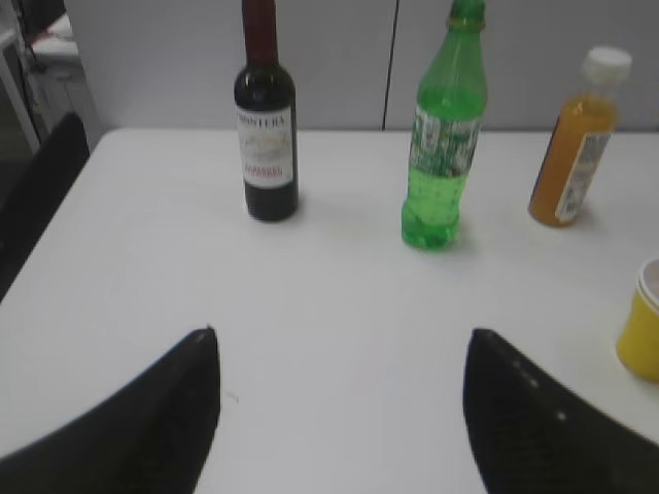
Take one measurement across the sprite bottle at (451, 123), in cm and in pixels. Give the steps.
Physical size: about 5.6 cm
Opposite edges: (415, 119), (479, 127)
Size in pixels = sqrt((479 - 415)^2 + (127 - 119)^2) = 64 px
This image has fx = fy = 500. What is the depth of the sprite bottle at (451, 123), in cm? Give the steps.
Distance = focal length * physical size / size in pixels = 500 * 5.6 / 64 = 43.8 cm
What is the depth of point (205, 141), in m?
0.685
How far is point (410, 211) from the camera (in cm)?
52.0
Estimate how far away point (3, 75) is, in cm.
115.6
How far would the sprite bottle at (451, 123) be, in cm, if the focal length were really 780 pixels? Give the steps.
Distance = focal length * physical size / size in pixels = 780 * 5.6 / 64 = 68.2 cm
